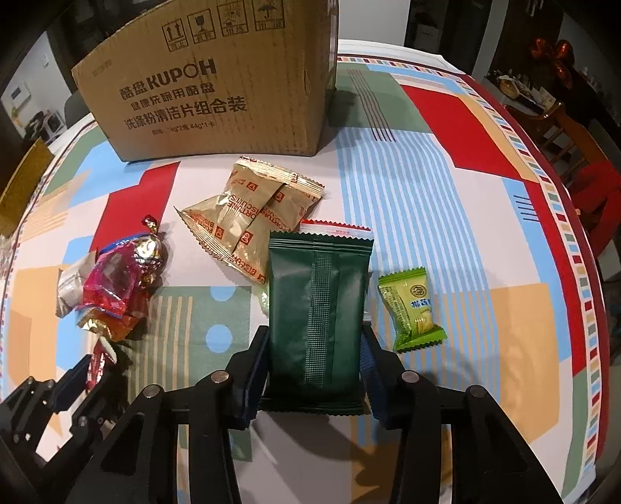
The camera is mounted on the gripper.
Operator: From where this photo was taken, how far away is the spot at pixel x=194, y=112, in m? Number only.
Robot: 0.140
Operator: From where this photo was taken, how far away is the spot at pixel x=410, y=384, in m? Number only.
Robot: 0.071
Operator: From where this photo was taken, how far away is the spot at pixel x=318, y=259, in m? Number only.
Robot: 0.116
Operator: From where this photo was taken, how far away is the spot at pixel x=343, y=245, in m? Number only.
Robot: 0.118
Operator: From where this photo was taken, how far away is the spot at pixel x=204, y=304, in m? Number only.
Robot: 0.137
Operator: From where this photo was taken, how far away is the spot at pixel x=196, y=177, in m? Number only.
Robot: 0.179
